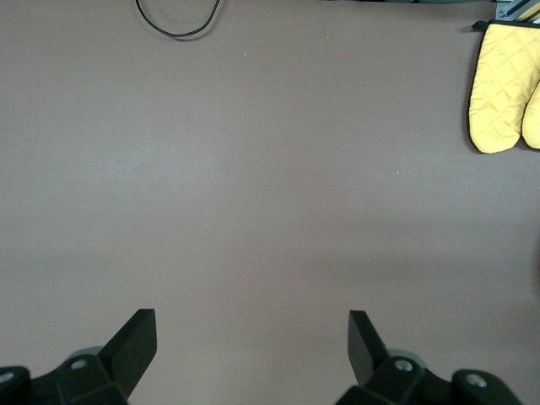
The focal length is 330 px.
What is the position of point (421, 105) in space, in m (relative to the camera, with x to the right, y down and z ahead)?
(0.276, -0.186, 0.603)

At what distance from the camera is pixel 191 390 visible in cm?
62.8

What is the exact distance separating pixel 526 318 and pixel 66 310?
0.88 meters

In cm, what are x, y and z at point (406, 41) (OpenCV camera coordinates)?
(24.6, -30.3, 59.7)

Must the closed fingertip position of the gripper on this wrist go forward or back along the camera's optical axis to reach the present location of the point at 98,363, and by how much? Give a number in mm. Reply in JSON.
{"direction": "back", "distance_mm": 58}

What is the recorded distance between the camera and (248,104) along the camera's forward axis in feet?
1.98

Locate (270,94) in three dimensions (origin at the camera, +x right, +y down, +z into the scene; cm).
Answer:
(-0.4, -20.6, 60.1)

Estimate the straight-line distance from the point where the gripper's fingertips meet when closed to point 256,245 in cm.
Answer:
45.0

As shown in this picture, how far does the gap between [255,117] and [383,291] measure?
40.6 cm

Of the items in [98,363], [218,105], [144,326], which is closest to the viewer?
[98,363]

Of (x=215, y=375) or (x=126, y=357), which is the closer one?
(x=126, y=357)

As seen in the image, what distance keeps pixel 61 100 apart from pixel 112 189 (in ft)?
0.62

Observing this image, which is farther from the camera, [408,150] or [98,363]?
[408,150]

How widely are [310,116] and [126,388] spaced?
1.795ft

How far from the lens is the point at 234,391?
0.63 meters

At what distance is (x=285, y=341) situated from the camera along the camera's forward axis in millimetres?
623

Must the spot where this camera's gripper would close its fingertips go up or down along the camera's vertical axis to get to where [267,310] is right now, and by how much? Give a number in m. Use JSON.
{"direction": "down", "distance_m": 0.135}

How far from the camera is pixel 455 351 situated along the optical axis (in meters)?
0.63

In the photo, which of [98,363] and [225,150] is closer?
[98,363]

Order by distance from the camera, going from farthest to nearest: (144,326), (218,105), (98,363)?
(218,105)
(144,326)
(98,363)

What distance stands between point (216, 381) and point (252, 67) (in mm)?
598

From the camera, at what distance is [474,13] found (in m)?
0.59

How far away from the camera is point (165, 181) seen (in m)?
0.61

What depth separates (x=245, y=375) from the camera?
0.63 metres

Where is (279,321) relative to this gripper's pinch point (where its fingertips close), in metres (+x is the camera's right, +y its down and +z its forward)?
(0.024, 0.158, 0.457)

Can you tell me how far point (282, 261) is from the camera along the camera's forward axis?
2.019 ft

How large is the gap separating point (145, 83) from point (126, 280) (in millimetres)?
369
